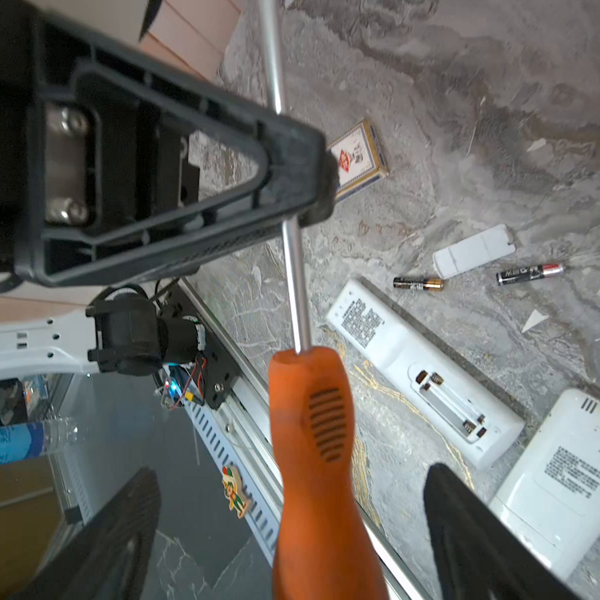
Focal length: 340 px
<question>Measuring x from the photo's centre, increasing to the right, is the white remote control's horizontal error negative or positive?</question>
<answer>Positive</answer>
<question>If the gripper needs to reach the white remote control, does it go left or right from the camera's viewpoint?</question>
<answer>Right</answer>
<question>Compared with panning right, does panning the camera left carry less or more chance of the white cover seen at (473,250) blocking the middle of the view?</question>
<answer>Less</answer>
